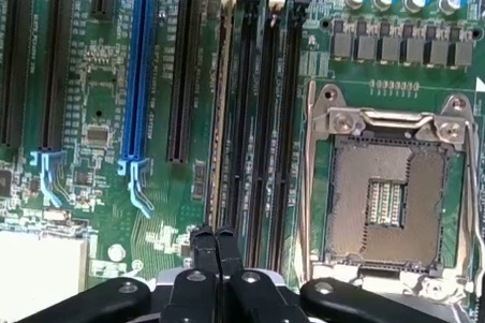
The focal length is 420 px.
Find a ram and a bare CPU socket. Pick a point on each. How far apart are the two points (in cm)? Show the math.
Ram: at (221, 109), depth: about 19.3 cm
Bare CPU socket: at (384, 206), depth: about 18.8 cm
Difference in the image plane: about 8.5 cm
Depth difference = 19.3 - 18.8 = 0.5 cm
Total distance = sqrt(difference in the image plane^2 + depth difference^2) = sqrt(8.5^2 + 0.5^2) = 8.5 cm
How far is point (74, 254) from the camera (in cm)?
19.7
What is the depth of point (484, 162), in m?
0.19
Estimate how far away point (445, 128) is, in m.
0.18
